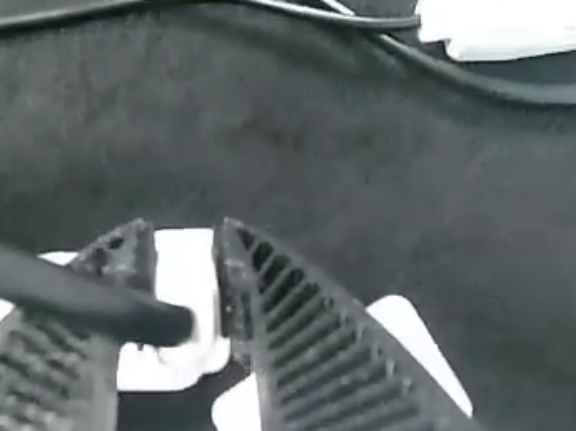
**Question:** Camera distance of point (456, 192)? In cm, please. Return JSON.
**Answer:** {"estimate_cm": 19.3}

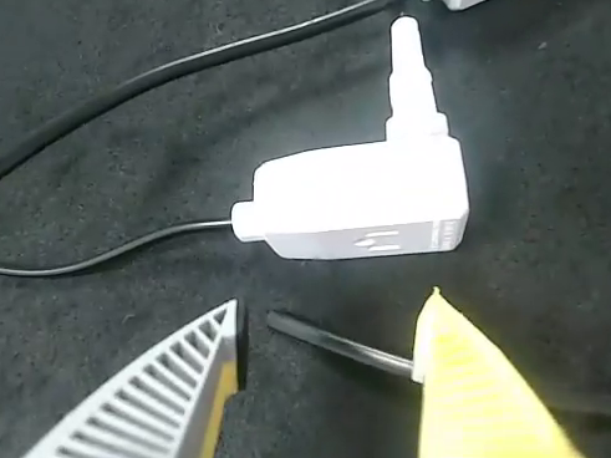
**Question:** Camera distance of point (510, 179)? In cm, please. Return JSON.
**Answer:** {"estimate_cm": 15.8}

